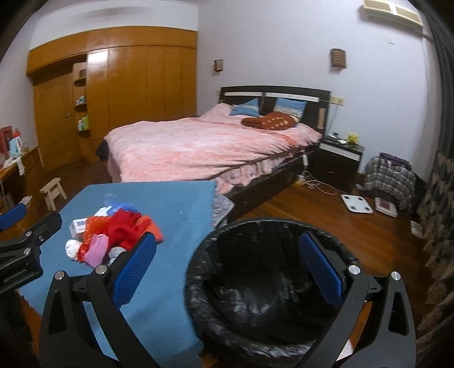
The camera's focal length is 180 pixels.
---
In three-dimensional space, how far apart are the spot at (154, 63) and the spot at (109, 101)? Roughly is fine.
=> 1.1 m
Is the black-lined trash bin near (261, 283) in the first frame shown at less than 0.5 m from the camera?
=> Yes
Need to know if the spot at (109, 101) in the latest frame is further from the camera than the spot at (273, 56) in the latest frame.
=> Yes
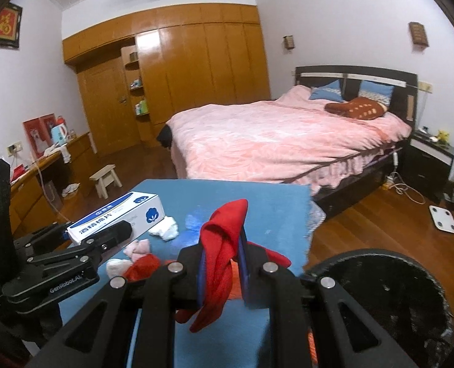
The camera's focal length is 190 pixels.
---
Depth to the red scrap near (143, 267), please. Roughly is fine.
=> 0.3 m
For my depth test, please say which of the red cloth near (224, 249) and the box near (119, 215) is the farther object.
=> The box
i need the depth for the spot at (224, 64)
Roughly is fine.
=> 2.8 m
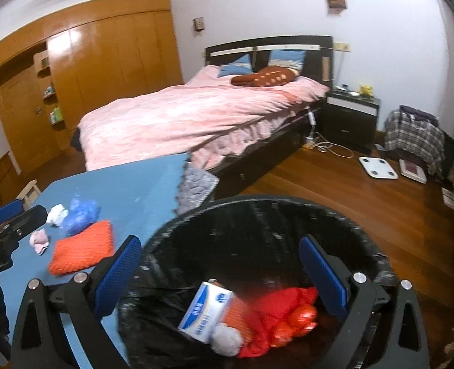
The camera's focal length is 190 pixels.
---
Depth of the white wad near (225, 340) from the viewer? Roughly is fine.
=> 0.2 m
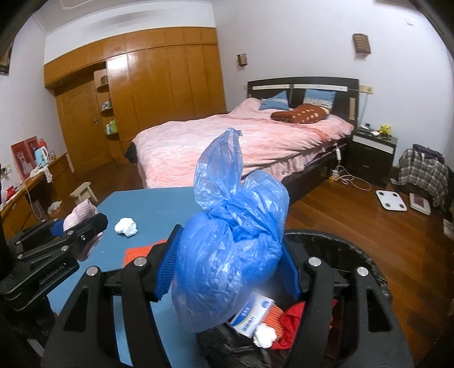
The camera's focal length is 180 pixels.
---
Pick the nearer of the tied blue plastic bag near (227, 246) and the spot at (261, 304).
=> The tied blue plastic bag near (227, 246)
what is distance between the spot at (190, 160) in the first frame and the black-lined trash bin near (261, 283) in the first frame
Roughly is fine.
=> 0.7 m
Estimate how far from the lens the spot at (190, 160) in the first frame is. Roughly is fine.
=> 0.9 m
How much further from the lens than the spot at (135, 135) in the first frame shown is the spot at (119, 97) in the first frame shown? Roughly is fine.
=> 1.0 m
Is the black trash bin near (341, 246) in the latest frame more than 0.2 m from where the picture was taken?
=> Yes
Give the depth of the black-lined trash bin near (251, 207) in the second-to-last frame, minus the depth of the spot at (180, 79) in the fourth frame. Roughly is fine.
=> -2.5 m
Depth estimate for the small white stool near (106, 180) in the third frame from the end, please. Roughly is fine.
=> 1.7 m
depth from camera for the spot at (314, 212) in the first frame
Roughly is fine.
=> 1.2 m
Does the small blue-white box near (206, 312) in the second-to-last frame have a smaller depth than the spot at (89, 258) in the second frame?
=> No
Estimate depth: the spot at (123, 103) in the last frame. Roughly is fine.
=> 2.4 m
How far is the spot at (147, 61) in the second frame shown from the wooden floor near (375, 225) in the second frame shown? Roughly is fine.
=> 3.4 m
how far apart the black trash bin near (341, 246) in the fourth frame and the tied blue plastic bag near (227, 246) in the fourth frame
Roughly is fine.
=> 0.3 m
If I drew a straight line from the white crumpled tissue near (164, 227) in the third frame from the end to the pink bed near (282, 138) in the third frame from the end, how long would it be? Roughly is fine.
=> 0.7 m
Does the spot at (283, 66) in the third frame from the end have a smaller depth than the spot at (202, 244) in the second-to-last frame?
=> No
